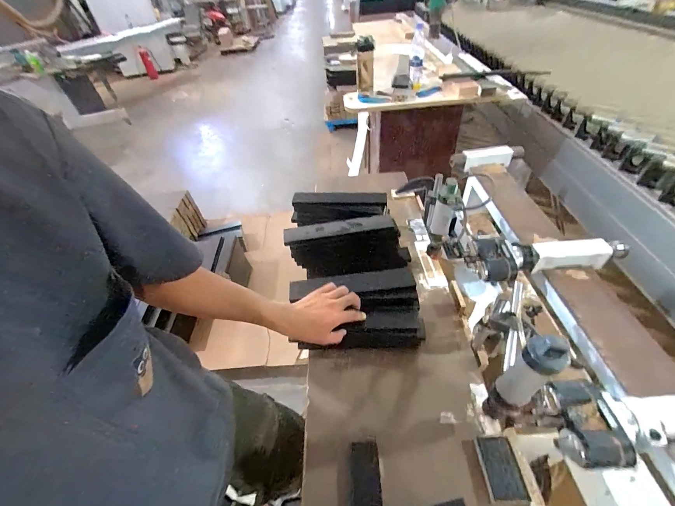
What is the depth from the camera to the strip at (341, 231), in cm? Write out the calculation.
Edge pixels: (283, 234), (396, 225)
True span across the line of sight ≈ 28.9 cm
Apparent span = √((396 - 283)² + (234 - 225)²) = 113 px
Focal length ≈ 300 px
Distance = focal length · true span / apparent span = 300 · 28.9 / 113 = 76.7 cm
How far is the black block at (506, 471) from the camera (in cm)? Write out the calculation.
Edge pixels: (477, 437), (528, 505)
True span across the line of sight ≈ 15.0 cm
Apparent span = √((528 - 477)² + (505 - 437)²) = 85 px
Distance = focal length · true span / apparent span = 300 · 15.0 / 85 = 52.9 cm
